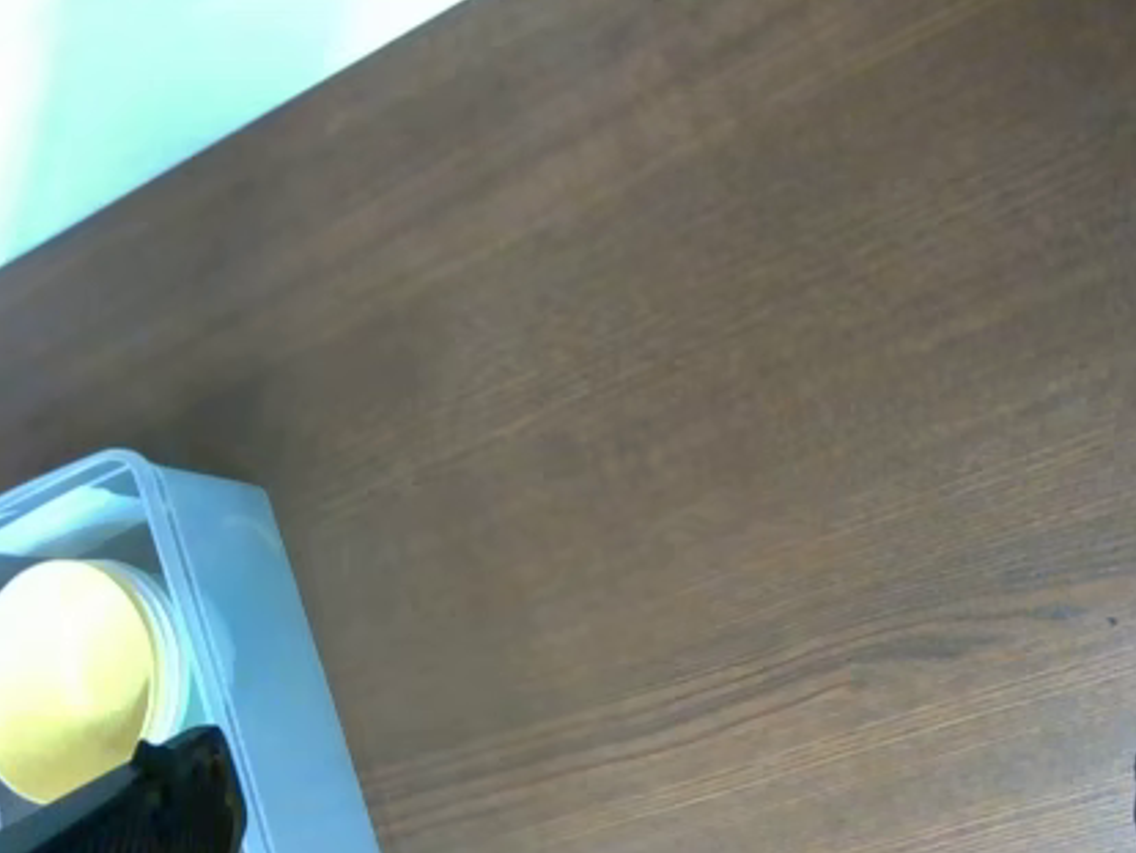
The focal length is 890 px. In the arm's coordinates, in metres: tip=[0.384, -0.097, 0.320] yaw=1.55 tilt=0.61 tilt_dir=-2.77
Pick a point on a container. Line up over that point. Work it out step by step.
Container: pixel (171, 522)
Where the gripper would land: (853, 612)
Gap right in the picture ≈ -0.303 m
Gap up in the picture ≈ 0.038 m
Picture right, in the arm's axes = (cos(yaw), sin(yaw)) = (cos(1.55), sin(1.55)) = (0.021, 1.000)
Picture up, in the arm's axes = (-sin(yaw), cos(yaw)) = (-1.000, 0.021)
Move = gap right * picture right + gap up * picture up = -0.303 * (0.021, 1.000) + 0.038 * (-1.000, 0.021) = (-0.044, -0.302) m
Target = tip + move = (0.384, -0.097) + (-0.044, -0.302) = (0.340, -0.399) m
Length of the move = sqrt((-0.044)^2 + (-0.302)^2) = 0.305 m
Lined up to begin with (within 0.02 m)? 0.305 >= 0.02, so no
